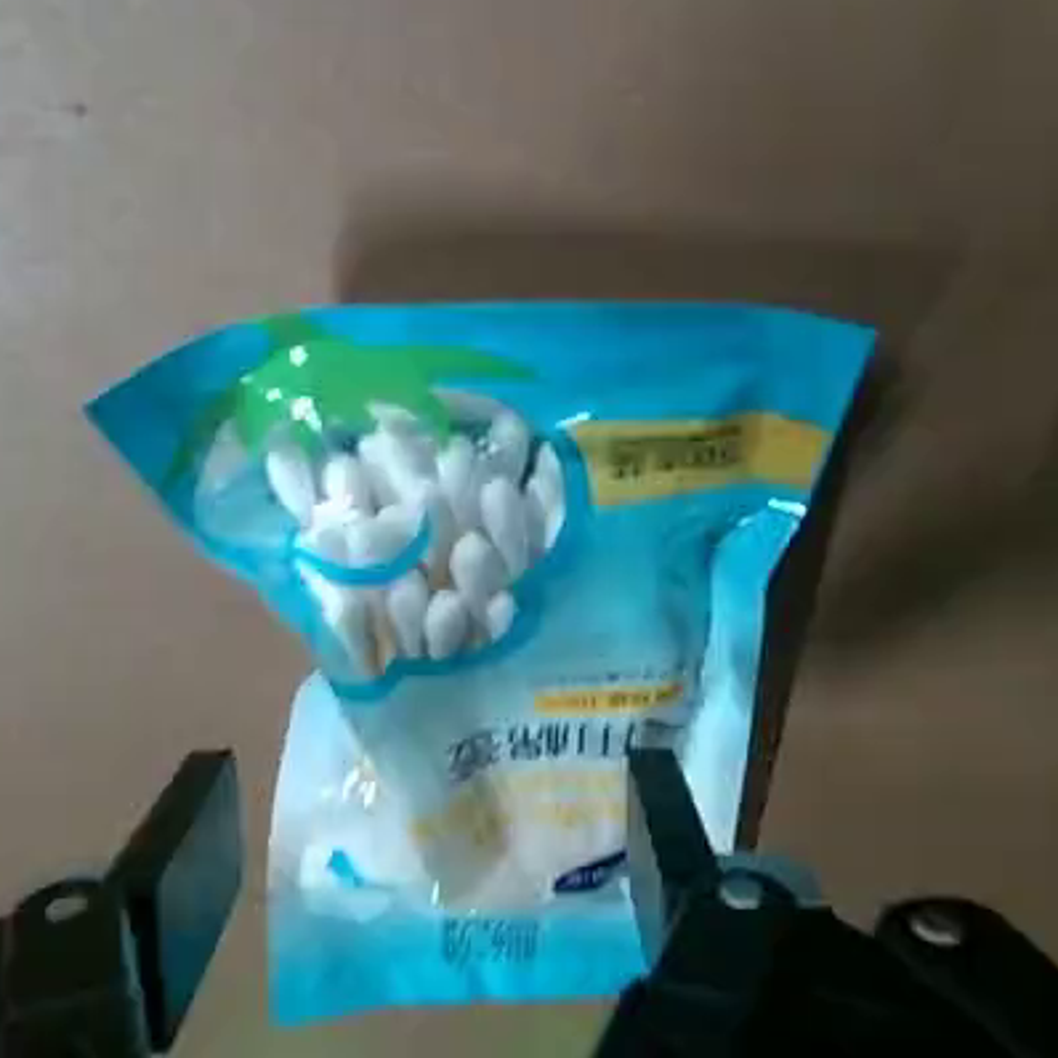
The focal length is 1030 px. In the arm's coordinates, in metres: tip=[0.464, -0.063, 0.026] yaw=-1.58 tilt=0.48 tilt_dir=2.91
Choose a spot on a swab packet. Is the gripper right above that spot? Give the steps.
Swab packet: at (519, 519)
Going straight down, the gripper lands at: (447, 738)
Error right in the image ≈ 0.012 m
Error up in the image ≈ 0.044 m
Image right, in the arm's axes = (cos(yaw), sin(yaw)) = (cos(-1.58), sin(-1.58)) = (-0.009, -1.000)
Image up, in the arm's axes = (-sin(yaw), cos(yaw)) = (1.000, -0.009)
Move = error right × image right + error up × image up = 0.012 × (-0.009, -1.000) + 0.044 × (1.000, -0.009) = (0.044, -0.012) m
Goal = tip + move = (0.464, -0.063) + (0.044, -0.012) = (0.508, -0.075) m
Distance to move = √(0.044² + (-0.012)²) = 0.046 m
Lined up (within 0.02 m)? 0.046 ≥ 0.02, so no
